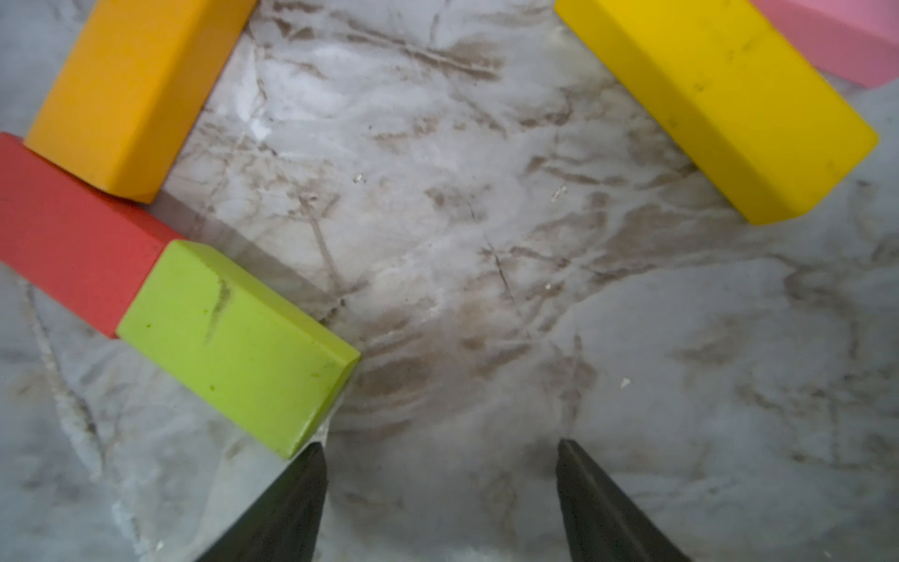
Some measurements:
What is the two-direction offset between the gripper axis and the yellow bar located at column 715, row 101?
Right by 0.073 m, up by 0.090 m
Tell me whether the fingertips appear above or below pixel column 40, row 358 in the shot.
Below
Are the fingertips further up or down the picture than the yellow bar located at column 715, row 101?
Down
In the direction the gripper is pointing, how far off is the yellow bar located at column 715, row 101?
0.034 m
